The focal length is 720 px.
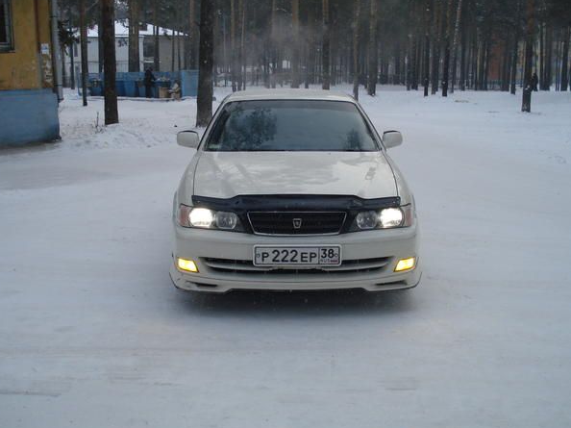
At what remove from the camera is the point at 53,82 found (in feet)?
51.0

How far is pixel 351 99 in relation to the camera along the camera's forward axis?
6.61 m

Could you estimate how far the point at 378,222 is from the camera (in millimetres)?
4721

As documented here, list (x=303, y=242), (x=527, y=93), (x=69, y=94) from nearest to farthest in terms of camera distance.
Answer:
1. (x=303, y=242)
2. (x=527, y=93)
3. (x=69, y=94)

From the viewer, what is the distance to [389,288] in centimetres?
481

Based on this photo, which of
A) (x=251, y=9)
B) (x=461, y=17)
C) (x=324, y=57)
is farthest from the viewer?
(x=251, y=9)

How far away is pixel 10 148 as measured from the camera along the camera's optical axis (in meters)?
14.5

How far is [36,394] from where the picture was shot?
143 inches

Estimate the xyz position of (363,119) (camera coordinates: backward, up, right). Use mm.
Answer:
(-6295, 829, 690)

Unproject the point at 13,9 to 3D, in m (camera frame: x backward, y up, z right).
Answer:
(-14.59, 4.16, -5.52)

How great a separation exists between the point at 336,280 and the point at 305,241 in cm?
33

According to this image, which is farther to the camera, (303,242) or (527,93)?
(527,93)

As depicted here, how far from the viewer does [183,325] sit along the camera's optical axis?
4.68 metres

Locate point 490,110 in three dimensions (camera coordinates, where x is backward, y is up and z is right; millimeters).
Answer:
(-30928, 4497, 8894)

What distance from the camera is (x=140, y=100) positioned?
3658 cm

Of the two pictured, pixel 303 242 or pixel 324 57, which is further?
pixel 324 57

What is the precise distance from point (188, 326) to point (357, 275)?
1.14m

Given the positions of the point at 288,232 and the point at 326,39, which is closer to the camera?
the point at 288,232

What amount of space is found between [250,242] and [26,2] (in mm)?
12239

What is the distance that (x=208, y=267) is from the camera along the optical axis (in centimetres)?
471

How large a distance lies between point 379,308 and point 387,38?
227 ft

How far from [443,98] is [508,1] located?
84.0 ft

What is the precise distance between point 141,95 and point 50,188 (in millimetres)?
30405
